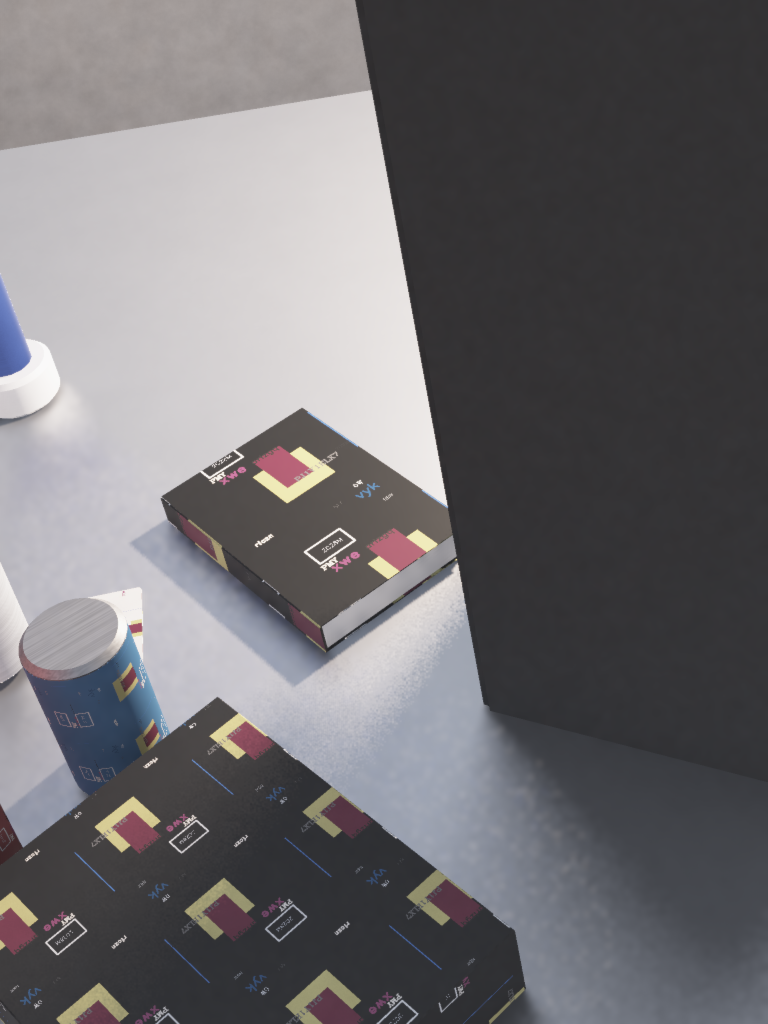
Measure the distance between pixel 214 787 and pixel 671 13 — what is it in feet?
1.67

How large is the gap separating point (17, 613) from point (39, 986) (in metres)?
0.31

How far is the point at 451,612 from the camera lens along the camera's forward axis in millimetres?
1095

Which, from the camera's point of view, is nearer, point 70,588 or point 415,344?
point 70,588

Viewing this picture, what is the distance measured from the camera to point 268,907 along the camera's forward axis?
875mm

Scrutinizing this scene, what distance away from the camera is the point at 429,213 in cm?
77.4

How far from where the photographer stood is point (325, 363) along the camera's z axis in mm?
1323

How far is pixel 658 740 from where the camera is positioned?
3.186ft

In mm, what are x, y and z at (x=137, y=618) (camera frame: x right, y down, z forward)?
(-172, 74, 1138)

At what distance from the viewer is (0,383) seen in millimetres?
1315

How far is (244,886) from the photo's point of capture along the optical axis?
2.911 feet

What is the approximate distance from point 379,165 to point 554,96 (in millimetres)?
857

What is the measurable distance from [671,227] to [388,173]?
140 mm

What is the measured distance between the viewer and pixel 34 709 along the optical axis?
1.09 m

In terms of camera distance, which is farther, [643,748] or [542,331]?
[643,748]

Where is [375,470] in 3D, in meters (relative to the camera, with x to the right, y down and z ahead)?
(-0.006, -0.030, 1.177)

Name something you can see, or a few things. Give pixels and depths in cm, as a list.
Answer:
- book [314,526]: 114.3 cm

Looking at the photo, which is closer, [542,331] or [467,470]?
[542,331]
